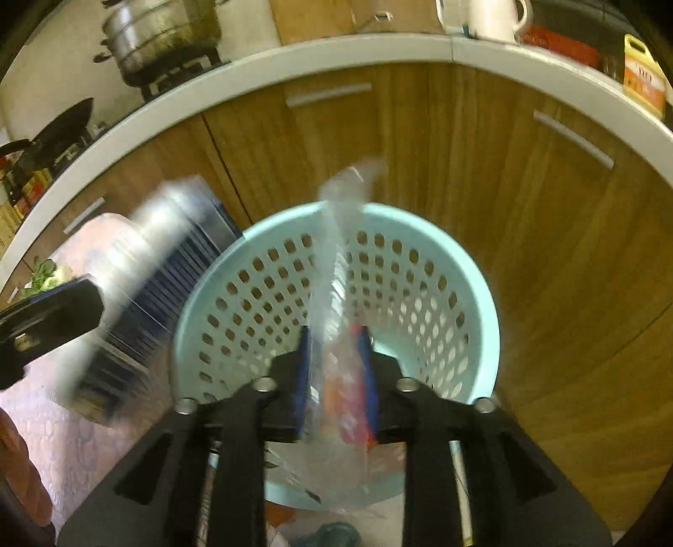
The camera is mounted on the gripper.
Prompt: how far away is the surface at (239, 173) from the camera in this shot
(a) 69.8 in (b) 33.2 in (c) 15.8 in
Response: c

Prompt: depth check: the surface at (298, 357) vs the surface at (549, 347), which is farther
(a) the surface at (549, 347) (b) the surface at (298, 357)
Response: a

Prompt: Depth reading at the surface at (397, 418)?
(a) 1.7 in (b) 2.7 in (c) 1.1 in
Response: b

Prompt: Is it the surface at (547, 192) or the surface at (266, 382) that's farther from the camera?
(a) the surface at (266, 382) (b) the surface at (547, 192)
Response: b

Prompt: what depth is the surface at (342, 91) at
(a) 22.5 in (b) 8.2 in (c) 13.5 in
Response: c

